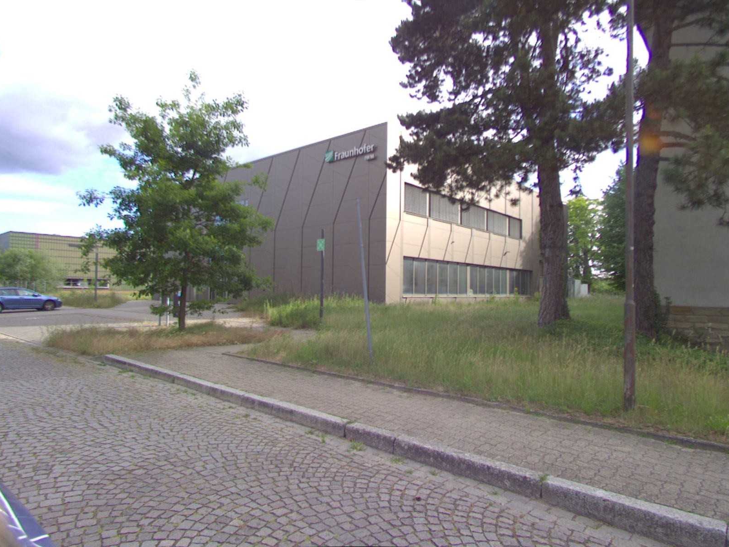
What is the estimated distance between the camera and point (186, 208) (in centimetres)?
1323

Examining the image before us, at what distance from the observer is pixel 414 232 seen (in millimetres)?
25561

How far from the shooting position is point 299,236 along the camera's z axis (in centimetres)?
2843

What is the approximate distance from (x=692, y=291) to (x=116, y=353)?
17.2 m

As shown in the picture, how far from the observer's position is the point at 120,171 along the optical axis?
37.6 ft

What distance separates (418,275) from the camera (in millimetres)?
47373

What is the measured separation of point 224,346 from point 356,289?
555 inches

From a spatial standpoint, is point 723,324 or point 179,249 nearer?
point 179,249

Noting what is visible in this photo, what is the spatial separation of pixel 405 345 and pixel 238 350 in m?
4.34

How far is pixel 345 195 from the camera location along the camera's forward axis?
84.8ft

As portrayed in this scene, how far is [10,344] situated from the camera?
12842 millimetres

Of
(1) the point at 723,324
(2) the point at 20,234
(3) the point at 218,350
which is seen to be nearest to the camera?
(3) the point at 218,350

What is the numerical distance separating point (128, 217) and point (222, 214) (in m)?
2.54

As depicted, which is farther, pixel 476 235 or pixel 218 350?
pixel 476 235

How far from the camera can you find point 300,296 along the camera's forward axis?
25004 millimetres

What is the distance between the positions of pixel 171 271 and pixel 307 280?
16.3 metres

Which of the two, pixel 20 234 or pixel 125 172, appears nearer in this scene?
pixel 125 172

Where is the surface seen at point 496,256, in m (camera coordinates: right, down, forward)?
(9.90, -1.25, 34.14)

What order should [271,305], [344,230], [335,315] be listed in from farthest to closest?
[344,230] → [271,305] → [335,315]

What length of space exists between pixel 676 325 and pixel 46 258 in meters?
79.8

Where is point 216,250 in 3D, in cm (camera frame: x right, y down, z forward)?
(-380, -59, 1165)

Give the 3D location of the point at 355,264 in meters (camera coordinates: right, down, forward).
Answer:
(-0.50, -0.50, 25.05)

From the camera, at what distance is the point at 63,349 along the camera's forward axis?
11650 millimetres
